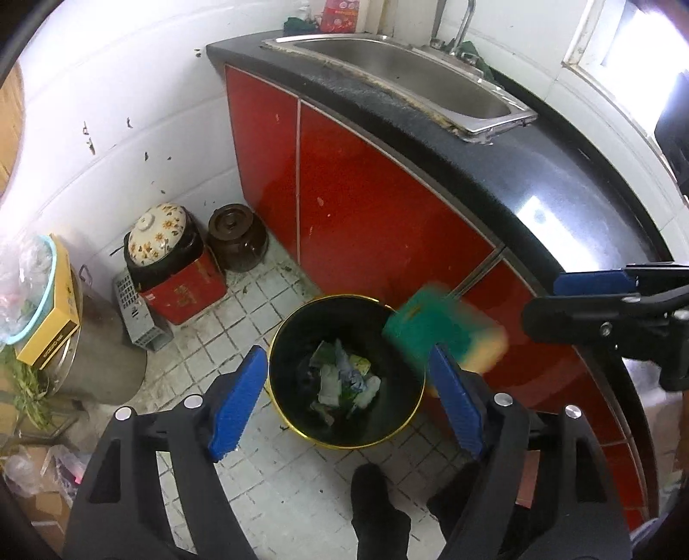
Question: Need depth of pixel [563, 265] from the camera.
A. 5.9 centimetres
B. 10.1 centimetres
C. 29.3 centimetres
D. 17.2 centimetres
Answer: D

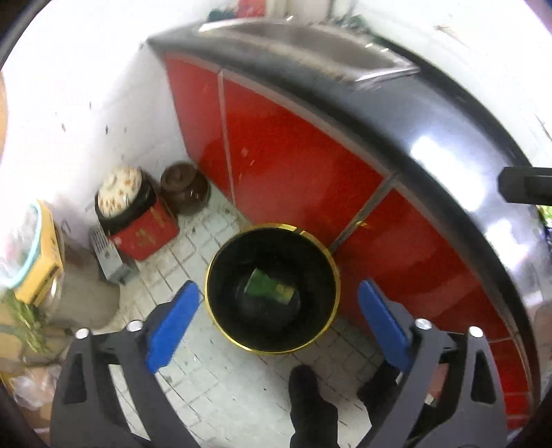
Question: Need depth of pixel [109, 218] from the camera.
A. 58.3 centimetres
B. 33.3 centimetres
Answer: A

